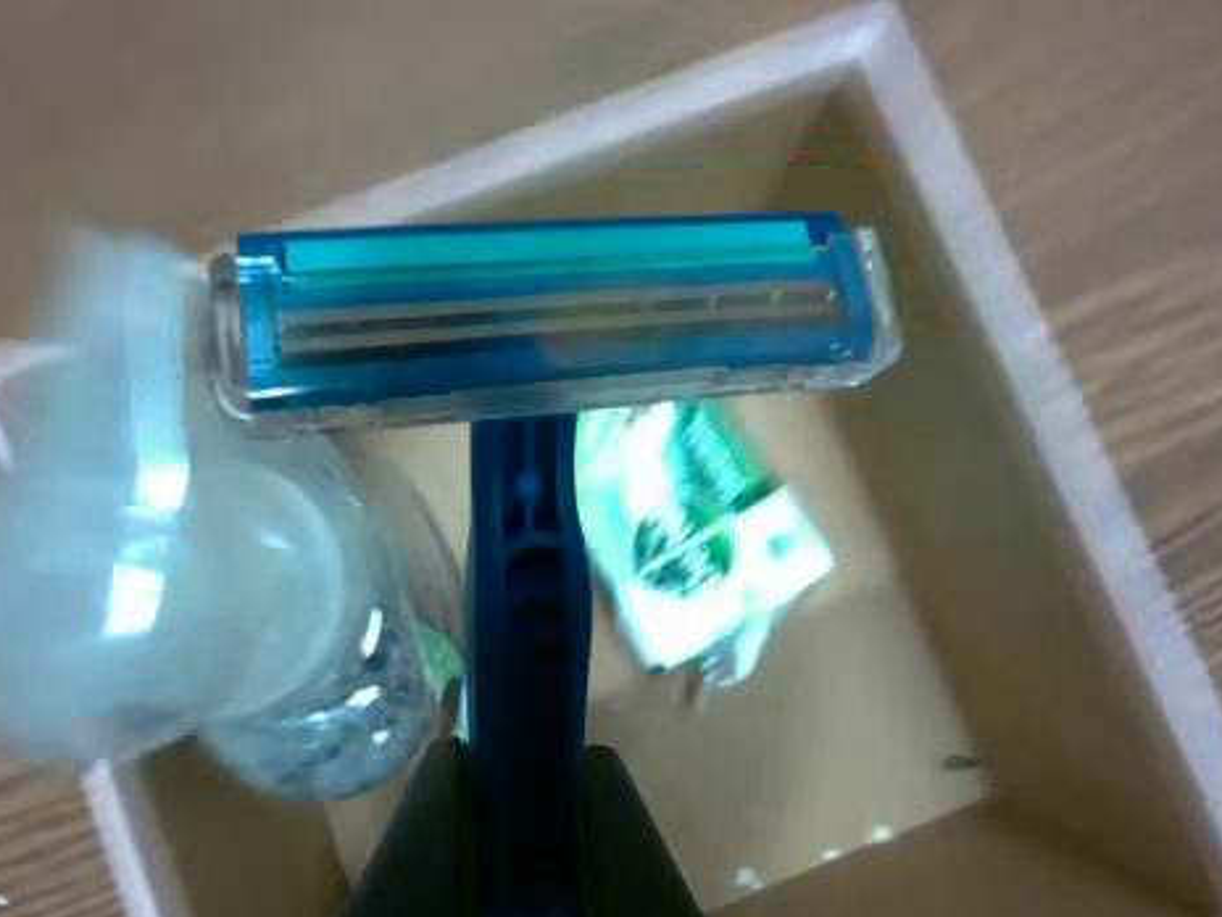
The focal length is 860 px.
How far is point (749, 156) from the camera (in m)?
0.183
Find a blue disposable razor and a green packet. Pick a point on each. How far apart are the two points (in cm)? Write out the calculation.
Blue disposable razor: pixel (496, 328), depth ≈ 6.7 cm
Green packet: pixel (707, 544), depth ≈ 22.0 cm
Offset in the image plane ≈ 5.5 cm
Depth offset = 22.0 - 6.7 = 15.3 cm
Straight-line distance = √(offset in the image plane² + depth offset²) = √(5.5² + 15.3²) = 16.3 cm
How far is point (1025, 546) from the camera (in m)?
0.179
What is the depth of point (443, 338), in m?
0.066
